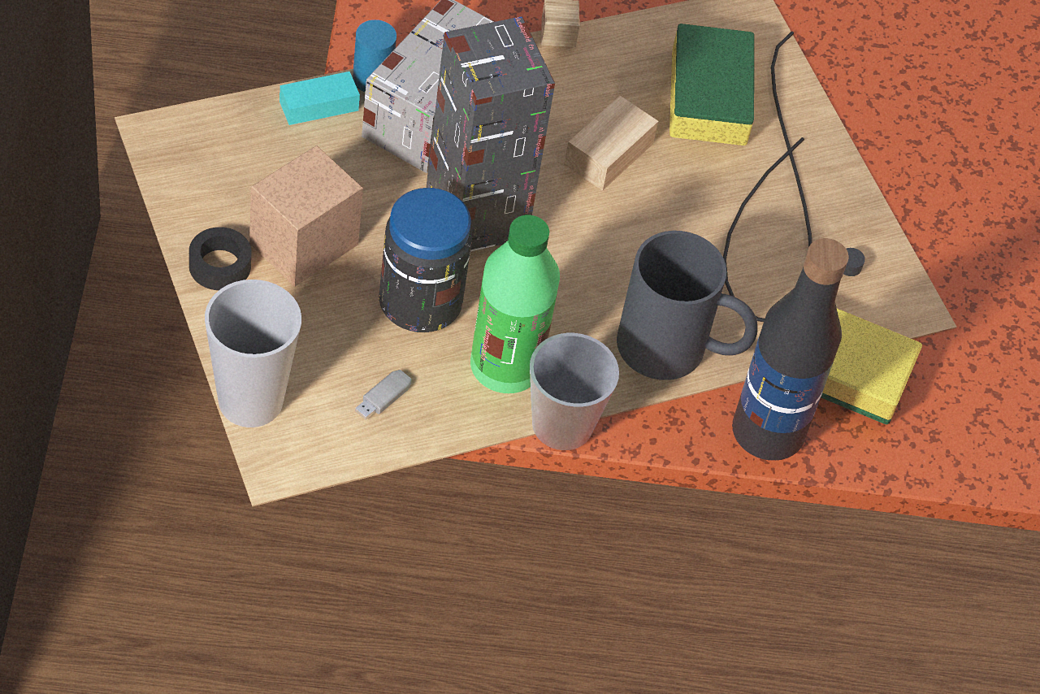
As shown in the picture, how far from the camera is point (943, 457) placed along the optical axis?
1980 mm

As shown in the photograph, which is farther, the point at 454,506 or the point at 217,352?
the point at 454,506

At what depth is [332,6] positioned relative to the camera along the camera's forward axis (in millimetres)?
3178

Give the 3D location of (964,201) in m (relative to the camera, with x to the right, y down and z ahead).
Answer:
(0.387, -0.126, 2.140)

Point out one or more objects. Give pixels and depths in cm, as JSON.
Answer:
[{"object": "jar", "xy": [425, 260], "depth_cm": 191.7}, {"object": "cylinder", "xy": [371, 49], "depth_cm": 209.2}]

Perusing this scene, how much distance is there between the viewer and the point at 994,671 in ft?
8.884

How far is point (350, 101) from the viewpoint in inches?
83.09

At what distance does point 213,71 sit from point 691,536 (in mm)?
869

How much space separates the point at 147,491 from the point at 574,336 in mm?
947

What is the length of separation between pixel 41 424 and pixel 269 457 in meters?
0.832

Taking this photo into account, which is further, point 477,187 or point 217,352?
point 477,187

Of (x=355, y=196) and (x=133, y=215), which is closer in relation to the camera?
(x=355, y=196)

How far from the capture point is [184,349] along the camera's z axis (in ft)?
9.328

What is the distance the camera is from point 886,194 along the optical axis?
7.007 ft

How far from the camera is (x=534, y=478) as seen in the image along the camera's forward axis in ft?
9.156

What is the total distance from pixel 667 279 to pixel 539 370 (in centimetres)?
14.9

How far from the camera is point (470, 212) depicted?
78.84 inches

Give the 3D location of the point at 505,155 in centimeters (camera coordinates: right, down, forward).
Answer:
(-1.1, -15.2, 195.7)
